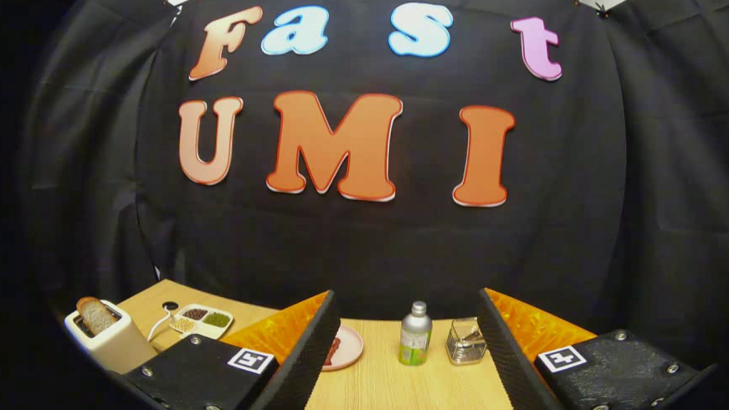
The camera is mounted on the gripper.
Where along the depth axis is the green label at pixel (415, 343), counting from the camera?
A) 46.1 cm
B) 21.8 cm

A

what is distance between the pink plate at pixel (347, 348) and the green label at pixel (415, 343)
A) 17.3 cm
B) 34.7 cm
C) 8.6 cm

A

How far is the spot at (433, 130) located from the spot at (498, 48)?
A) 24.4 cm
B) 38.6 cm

B

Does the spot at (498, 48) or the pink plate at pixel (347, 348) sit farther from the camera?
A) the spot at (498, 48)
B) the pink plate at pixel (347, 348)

A

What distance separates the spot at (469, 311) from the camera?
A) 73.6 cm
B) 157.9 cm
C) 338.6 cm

A

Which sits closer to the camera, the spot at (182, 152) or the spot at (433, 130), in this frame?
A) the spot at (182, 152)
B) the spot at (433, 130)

B

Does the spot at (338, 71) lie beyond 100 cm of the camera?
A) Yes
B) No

B

